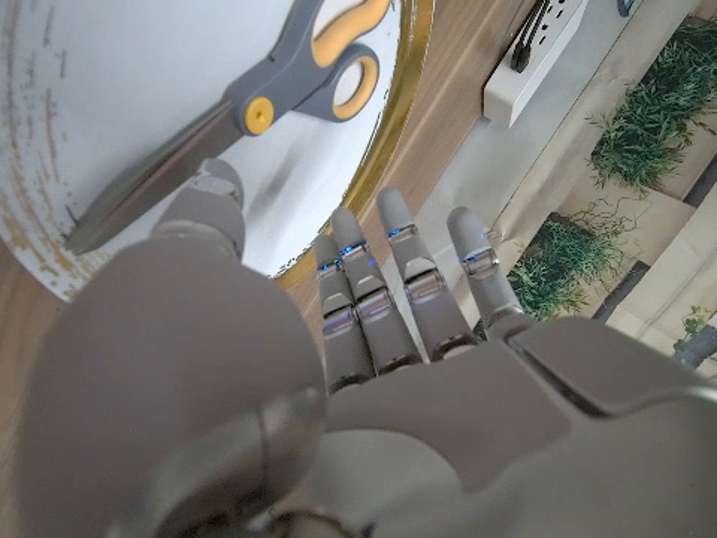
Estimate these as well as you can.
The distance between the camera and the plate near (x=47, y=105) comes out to 11 cm.
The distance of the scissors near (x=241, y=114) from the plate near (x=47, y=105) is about 7 cm.
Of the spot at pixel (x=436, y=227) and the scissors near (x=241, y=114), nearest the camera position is the scissors near (x=241, y=114).
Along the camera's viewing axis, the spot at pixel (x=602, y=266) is 43 cm out.
